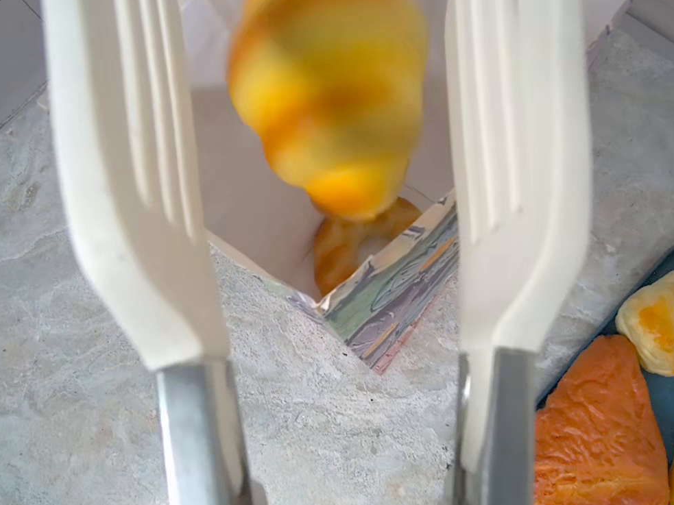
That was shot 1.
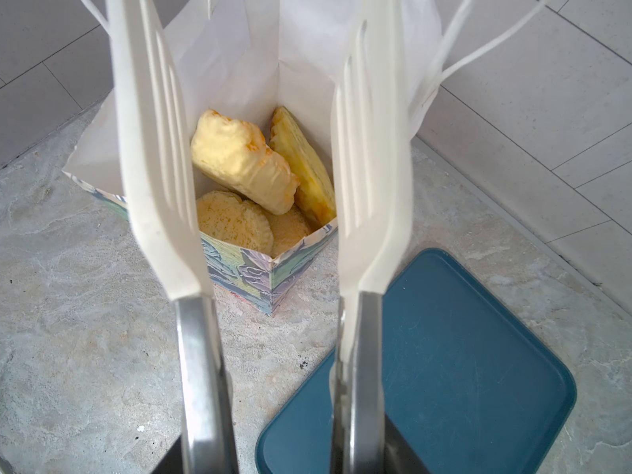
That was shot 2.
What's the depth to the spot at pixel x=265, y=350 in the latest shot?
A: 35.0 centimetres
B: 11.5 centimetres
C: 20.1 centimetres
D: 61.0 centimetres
A
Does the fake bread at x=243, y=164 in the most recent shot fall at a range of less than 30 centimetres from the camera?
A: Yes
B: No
A
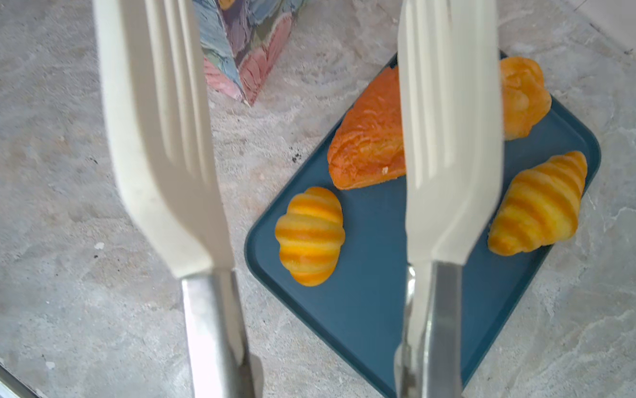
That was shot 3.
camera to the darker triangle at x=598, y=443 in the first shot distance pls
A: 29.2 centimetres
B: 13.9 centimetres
A
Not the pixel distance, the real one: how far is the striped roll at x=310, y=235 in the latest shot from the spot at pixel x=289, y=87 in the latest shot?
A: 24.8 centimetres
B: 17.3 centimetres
B
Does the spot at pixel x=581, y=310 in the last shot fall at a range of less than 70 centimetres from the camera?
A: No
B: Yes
B
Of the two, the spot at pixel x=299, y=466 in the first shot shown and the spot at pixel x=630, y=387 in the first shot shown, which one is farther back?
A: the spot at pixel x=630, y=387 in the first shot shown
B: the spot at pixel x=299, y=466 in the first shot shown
B
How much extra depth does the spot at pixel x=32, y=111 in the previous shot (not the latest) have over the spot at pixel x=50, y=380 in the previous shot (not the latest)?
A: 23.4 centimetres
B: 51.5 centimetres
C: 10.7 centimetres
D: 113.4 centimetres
C
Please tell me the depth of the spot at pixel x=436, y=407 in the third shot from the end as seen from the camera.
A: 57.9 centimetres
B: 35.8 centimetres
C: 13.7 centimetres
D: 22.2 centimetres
B
